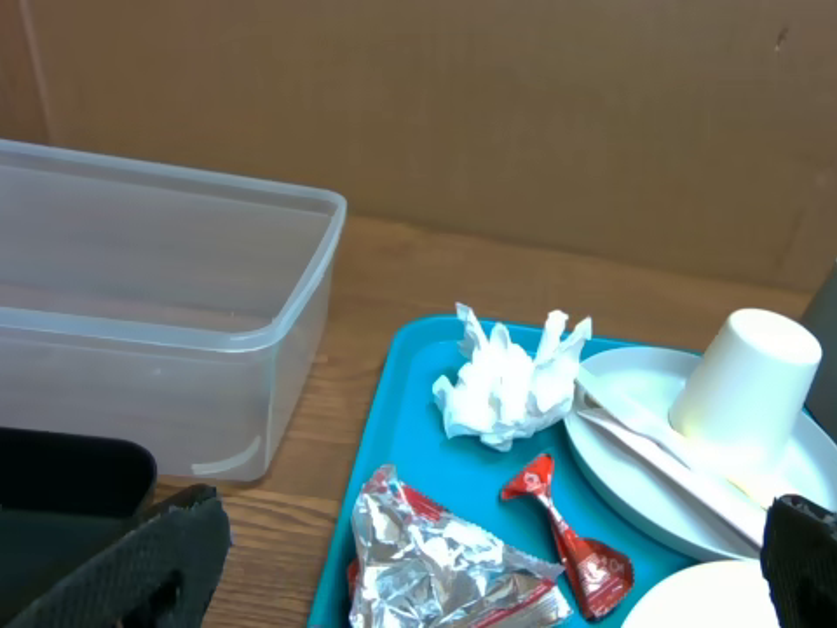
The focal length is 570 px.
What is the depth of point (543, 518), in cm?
30.2
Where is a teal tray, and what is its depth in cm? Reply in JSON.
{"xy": [454, 470], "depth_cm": 32.0}
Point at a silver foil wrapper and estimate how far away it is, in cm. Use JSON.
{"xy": [443, 576], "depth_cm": 23.4}
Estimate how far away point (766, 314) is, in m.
0.36
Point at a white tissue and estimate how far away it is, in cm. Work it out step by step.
Location: (508, 400)
Edges: (466, 363), (572, 392)
Span in pixels = √((572 − 466)² + (392 − 363)²) = 110 px
True span ≈ 6.6 cm
Depth = focal length × true span / span in pixels = 570 × 6.6 / 110 = 34.2 cm
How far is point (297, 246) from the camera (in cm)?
39.5
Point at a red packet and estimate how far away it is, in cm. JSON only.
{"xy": [597, 567], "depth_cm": 26.6}
